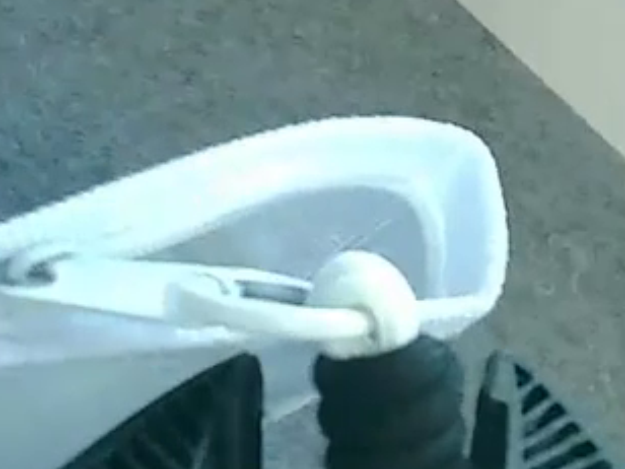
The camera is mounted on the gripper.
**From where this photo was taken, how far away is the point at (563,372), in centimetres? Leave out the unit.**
39.8

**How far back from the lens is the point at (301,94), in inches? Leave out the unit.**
17.4

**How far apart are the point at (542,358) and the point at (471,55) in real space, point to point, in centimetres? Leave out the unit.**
19.5

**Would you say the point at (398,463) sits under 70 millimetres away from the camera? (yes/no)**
No.

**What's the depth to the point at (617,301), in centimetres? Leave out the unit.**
44.0

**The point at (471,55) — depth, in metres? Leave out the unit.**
0.516

